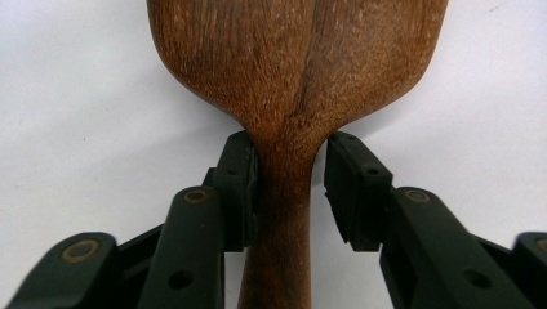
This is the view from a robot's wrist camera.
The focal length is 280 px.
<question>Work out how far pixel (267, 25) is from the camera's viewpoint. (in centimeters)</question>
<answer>The depth is 6.3 cm.</answer>
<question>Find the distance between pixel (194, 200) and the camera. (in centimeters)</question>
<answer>Depth: 6.8 cm.</answer>
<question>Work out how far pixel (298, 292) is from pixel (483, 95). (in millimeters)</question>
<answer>It comes to 106 mm.</answer>
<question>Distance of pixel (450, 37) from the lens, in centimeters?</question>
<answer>About 11.0 cm from the camera.</answer>
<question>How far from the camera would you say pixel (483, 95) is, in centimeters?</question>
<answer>I'd say 11.4 cm.</answer>
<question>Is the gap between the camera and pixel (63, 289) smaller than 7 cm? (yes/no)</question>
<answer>yes</answer>
